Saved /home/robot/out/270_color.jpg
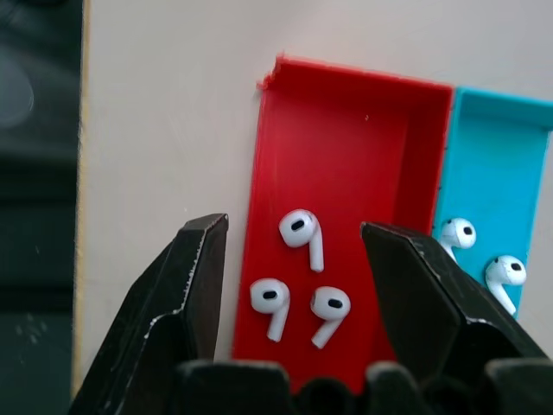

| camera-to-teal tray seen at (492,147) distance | 155 millimeters |
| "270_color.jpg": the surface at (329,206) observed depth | 151 millimeters |
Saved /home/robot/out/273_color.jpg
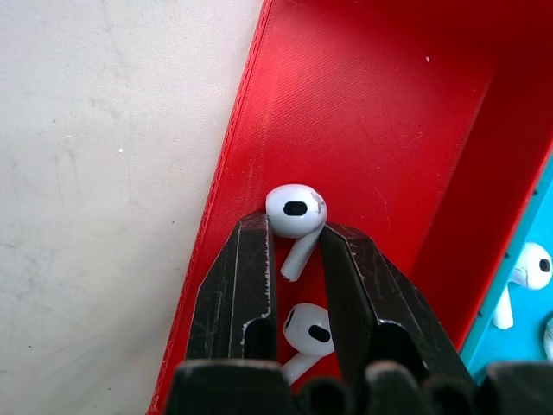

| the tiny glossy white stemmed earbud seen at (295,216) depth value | 91 millimeters |
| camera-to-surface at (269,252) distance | 79 millimeters |
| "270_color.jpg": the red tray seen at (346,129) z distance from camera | 149 millimeters |
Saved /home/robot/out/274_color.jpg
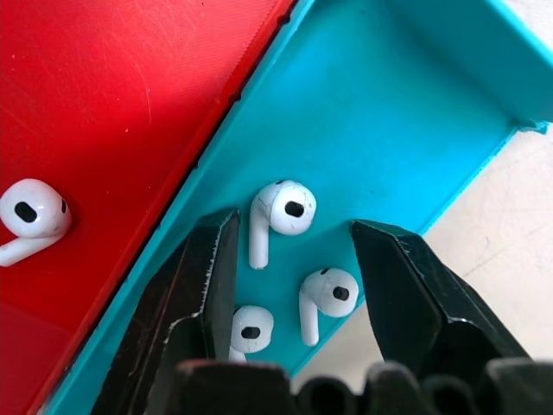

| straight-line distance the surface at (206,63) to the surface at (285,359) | 102 millimeters |
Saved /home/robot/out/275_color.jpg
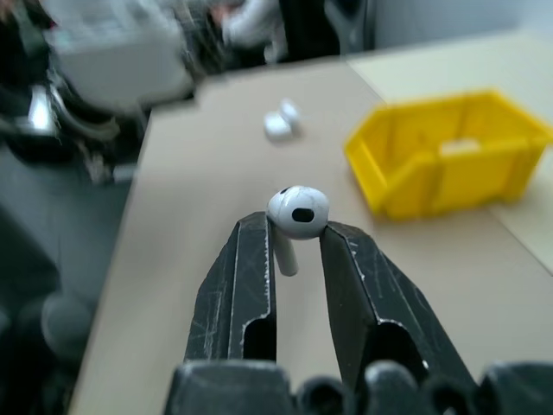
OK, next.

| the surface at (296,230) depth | 93 millimeters |
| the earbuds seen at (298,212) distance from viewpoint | 92 millimeters |
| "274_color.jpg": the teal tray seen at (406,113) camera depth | 102 millimeters |
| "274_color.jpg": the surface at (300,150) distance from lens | 102 millimeters |
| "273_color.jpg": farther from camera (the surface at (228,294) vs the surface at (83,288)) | the surface at (83,288) |
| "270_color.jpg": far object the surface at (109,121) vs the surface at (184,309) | the surface at (109,121) |
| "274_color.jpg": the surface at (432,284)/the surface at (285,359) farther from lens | the surface at (285,359) |
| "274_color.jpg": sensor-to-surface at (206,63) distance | 90 millimeters |
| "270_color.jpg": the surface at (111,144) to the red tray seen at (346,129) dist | 99 millimeters |
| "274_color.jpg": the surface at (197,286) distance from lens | 64 millimeters |
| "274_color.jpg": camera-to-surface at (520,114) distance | 100 millimeters |
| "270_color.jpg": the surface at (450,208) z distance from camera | 156 millimeters |
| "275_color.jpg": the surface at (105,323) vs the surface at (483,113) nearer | the surface at (105,323) |
